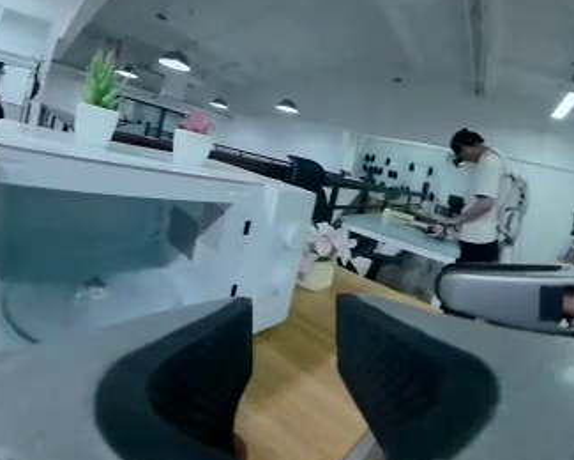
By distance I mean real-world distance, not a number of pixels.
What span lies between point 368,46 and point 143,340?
15.401 ft

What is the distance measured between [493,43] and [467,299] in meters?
4.397

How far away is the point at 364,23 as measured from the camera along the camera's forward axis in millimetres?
2923

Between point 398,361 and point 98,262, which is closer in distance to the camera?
point 398,361

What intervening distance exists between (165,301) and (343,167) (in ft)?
15.849

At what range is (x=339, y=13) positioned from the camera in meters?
2.786

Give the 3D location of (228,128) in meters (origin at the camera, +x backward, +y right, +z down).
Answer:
(-5.389, -1.289, -2.163)

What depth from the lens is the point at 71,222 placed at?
42.0cm

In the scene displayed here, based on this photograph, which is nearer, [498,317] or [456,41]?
[498,317]

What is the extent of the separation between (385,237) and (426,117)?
3.927m

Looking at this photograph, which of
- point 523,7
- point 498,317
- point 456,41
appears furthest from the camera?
point 456,41

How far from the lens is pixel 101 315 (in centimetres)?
31.8

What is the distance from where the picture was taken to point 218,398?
0.091 m

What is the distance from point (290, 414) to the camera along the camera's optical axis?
31.0 cm

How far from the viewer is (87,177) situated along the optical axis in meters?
0.212

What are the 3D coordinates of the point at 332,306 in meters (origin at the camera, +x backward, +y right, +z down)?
(-0.600, 0.101, 0.175)

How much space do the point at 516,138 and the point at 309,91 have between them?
13.440 feet

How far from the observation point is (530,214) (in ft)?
11.589

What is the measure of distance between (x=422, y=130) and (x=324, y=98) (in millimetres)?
2059

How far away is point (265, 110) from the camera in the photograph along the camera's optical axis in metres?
5.291

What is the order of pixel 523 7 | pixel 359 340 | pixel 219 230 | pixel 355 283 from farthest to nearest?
1. pixel 523 7
2. pixel 355 283
3. pixel 219 230
4. pixel 359 340

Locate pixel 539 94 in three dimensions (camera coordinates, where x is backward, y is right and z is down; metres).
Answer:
(-3.194, 4.565, -2.170)

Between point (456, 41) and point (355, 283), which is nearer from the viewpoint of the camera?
point (355, 283)
